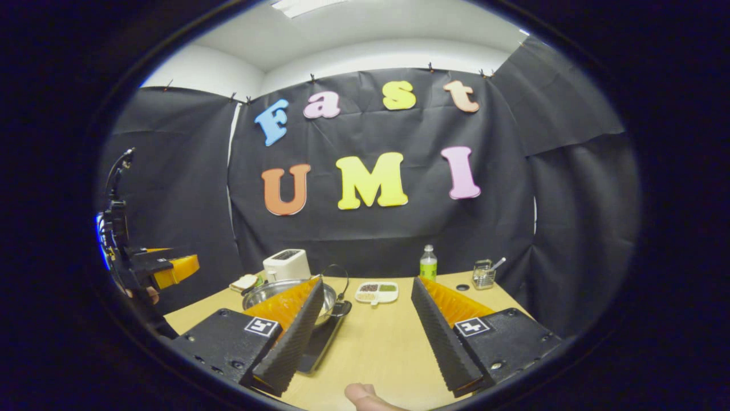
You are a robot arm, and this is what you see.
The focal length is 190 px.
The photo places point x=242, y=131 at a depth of 0.873 m.
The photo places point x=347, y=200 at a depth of 0.929 m.
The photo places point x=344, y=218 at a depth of 0.923 m.
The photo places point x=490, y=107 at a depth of 0.695 m.
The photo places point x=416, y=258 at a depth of 0.873 m.
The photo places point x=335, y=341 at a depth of 0.362 m.
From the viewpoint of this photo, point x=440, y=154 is 0.828 m away.
